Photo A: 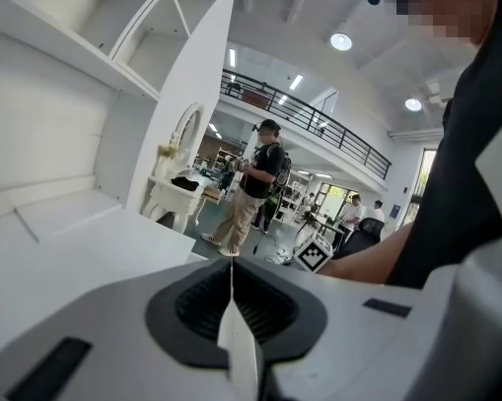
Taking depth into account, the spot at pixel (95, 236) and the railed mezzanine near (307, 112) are five hundred forty-nine centimetres apart.
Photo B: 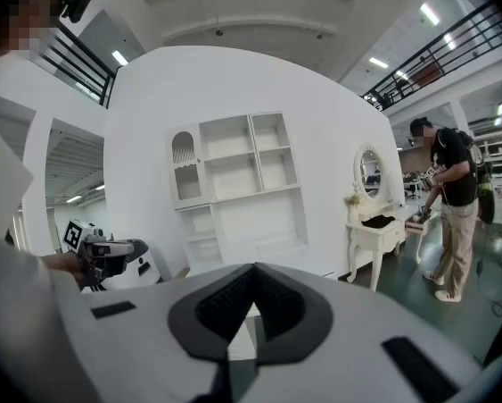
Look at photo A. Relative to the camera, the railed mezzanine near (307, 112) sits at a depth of four hundred thirty centimetres.
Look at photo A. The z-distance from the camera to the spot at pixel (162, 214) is one hundred seventy-eight centimetres.
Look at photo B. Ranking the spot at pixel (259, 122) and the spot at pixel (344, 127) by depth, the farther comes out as the spot at pixel (344, 127).
